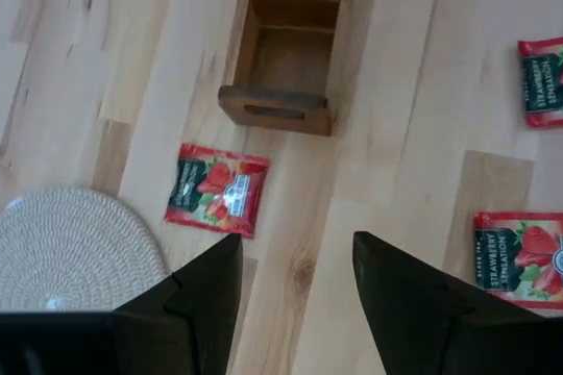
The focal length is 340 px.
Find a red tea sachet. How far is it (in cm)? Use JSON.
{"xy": [215, 198], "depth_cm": 26.8}
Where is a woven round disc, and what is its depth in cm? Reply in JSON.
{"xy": [64, 255], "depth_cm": 28.0}
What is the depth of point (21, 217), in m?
0.290
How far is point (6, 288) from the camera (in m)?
0.285
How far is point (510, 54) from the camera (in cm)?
24.8
